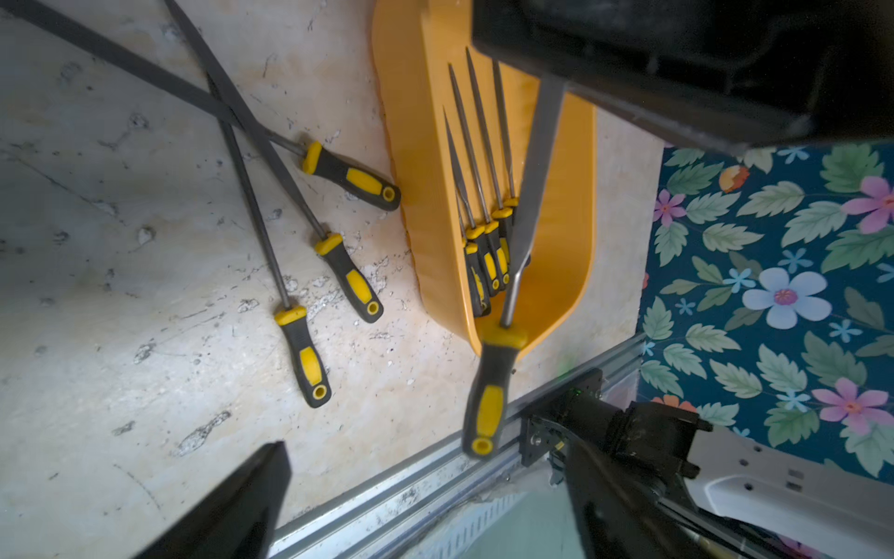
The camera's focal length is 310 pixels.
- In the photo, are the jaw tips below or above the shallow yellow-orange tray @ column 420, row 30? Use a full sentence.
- The jaw tips appear below the shallow yellow-orange tray @ column 420, row 30 in the photo.
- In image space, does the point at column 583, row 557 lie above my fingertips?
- No.
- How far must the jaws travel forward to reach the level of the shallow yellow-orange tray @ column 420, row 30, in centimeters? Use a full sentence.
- Depth-wise, along the approach, the shallow yellow-orange tray @ column 420, row 30 lies in front of the fingers by 11.2 cm.
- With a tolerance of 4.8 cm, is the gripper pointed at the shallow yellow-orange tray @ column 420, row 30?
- No
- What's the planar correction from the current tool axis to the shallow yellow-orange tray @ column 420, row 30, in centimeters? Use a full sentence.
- The sideways and vertical offset from the gripper's axis to the shallow yellow-orange tray @ column 420, row 30 is 0.6 cm to the left and 11.9 cm up.
